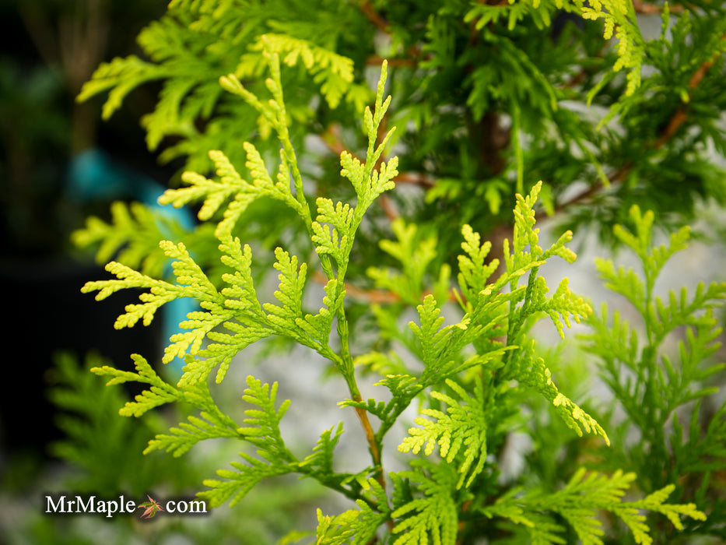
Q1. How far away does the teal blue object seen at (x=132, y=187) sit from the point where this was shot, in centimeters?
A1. The depth is 50.7cm.

